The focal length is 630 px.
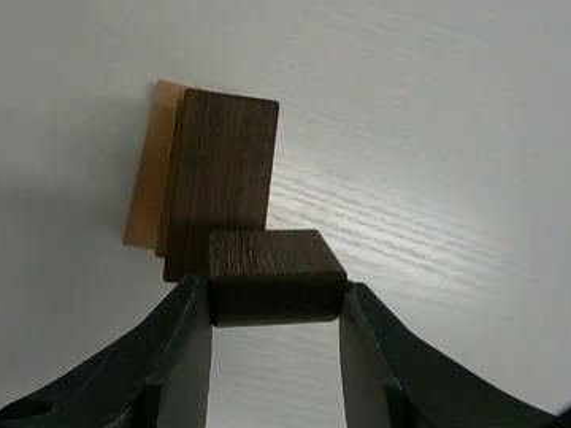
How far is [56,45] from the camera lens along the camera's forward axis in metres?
0.28

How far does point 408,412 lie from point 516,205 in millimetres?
264

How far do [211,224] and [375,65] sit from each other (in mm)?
150

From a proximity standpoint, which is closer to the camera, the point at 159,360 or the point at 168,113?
the point at 159,360

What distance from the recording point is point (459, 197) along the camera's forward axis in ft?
1.02

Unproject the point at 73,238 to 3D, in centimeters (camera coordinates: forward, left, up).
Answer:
(28.0, 9.5, -1.1)

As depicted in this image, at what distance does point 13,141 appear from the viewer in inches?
10.83

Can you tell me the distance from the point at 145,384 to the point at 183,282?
0.05 metres

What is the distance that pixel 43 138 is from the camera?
0.909ft

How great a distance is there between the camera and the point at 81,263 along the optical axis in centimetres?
28.1

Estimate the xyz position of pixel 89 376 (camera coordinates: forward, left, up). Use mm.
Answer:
(88, 28, -23)

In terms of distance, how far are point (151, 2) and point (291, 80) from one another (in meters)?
0.07

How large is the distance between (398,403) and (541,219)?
0.27 meters

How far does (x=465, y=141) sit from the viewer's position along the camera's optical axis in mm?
310

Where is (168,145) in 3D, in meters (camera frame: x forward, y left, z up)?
(0.273, 0.051, 0.030)

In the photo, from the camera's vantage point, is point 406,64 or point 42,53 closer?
point 42,53

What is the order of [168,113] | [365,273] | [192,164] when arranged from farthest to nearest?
[365,273], [168,113], [192,164]

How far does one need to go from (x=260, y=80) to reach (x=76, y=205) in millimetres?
102

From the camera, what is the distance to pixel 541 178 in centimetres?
31.8

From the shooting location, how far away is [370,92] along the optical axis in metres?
0.30

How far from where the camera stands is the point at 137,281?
11.24 inches

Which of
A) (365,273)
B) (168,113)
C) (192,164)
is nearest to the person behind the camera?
(192,164)

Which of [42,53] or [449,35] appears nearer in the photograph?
[42,53]
